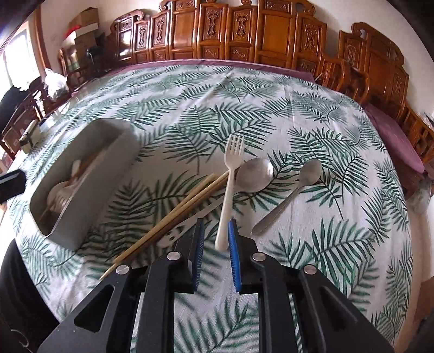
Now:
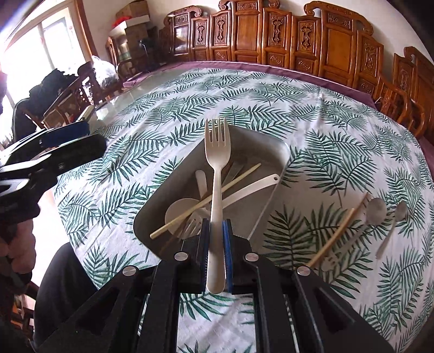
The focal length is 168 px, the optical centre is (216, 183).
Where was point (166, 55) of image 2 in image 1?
[112, 61]
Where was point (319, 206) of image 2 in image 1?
[168, 175]
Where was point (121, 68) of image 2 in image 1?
[70, 78]
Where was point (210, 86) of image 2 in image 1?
[124, 87]
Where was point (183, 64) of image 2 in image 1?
[125, 68]
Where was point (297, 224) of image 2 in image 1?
[138, 195]
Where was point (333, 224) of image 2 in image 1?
[181, 193]
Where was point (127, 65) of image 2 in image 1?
[75, 75]
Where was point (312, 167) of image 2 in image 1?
[175, 139]
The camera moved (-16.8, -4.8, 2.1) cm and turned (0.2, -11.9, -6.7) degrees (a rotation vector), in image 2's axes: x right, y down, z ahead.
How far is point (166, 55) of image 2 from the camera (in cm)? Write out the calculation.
Match in image 1: (112, 61)
Lens distortion: too large to triangulate
Depth ≈ 140.1 cm
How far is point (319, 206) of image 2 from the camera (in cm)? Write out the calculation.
Match in image 1: (168, 175)
Lens distortion: too large to triangulate
Depth ≈ 20.9 cm
